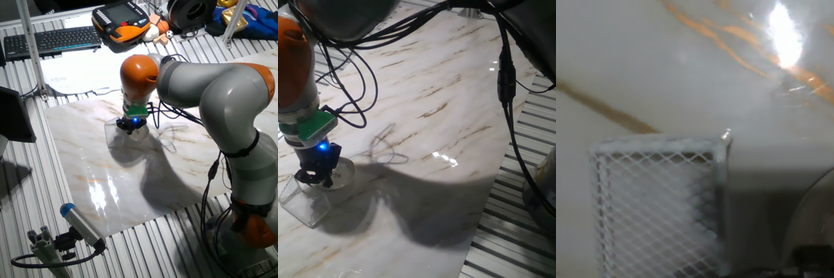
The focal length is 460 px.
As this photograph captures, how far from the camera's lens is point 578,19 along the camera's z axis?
22.5 cm

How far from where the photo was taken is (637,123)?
22.5 cm

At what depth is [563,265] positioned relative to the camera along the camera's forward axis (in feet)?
0.77

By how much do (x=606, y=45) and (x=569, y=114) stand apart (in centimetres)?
3.7

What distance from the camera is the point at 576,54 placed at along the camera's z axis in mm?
226

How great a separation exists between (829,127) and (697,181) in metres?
0.07

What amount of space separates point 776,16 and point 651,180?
0.10 metres

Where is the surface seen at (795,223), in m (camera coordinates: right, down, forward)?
(0.048, 0.041, 0.215)

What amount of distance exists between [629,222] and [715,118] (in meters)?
0.07

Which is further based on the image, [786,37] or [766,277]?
[786,37]

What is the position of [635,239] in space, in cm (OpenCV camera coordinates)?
(-2.9, 5.0, 22.8)

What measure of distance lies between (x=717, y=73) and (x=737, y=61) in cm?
1.1

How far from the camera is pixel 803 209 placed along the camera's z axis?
212 mm

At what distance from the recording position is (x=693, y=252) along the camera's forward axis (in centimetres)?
22.6

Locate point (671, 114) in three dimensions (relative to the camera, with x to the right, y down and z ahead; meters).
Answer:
(-0.011, -0.012, 0.223)

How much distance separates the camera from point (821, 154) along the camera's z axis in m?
0.22

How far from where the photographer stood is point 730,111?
22.0cm

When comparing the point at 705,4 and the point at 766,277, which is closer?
the point at 766,277

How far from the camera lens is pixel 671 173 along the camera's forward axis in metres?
0.22

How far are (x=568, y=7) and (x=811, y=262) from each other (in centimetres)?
16.3
